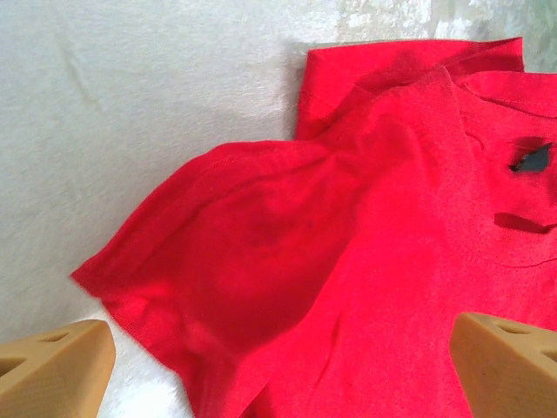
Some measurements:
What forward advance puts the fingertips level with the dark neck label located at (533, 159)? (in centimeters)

Around 9.8 cm forward.

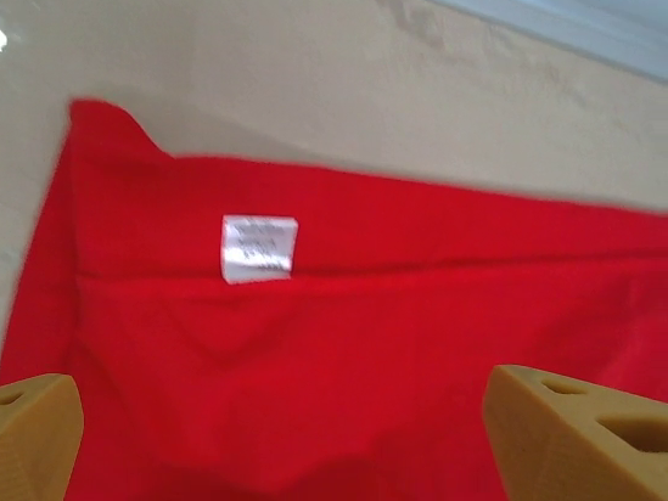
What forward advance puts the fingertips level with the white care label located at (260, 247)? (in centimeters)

Around 11.7 cm forward.

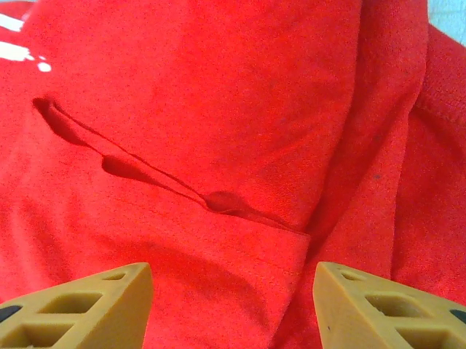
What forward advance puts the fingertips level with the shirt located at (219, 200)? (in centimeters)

Around 5.5 cm forward.

